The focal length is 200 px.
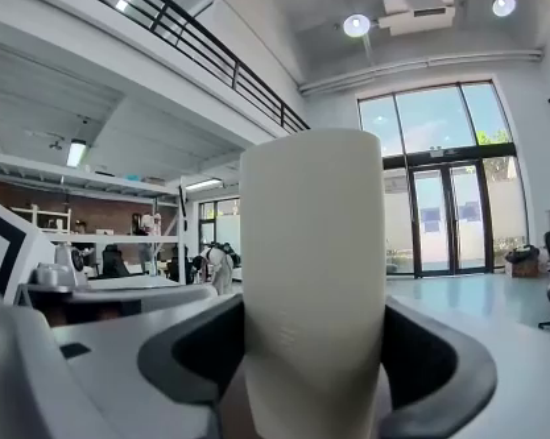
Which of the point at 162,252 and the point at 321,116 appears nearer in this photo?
the point at 321,116

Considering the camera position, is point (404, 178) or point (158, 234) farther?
point (404, 178)

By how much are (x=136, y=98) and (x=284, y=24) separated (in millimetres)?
3934

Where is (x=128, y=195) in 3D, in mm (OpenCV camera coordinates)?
(-1470, -201, 1809)

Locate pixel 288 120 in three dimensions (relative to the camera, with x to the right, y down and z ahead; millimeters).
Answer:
(221, -1976, 3667)

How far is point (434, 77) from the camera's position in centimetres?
282.8

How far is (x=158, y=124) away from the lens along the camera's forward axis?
2176 mm

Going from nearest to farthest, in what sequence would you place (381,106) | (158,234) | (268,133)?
(158,234) → (268,133) → (381,106)

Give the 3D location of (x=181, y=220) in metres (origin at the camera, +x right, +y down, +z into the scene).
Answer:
(-0.830, 0.022, 1.730)

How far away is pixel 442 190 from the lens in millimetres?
3147

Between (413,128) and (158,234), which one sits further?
(413,128)

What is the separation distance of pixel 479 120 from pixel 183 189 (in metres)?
5.546

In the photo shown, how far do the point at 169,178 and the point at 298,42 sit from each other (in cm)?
447.6

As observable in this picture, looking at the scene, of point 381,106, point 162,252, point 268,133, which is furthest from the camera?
point 162,252

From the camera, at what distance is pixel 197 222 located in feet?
20.943

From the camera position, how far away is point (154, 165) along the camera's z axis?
352.8cm

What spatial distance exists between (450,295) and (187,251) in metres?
6.908

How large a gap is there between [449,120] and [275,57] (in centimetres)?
412.8

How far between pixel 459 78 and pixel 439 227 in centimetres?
351.6

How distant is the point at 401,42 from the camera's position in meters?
2.948

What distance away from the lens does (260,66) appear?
3105mm

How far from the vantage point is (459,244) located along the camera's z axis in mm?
2955

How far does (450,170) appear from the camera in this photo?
9.966 ft
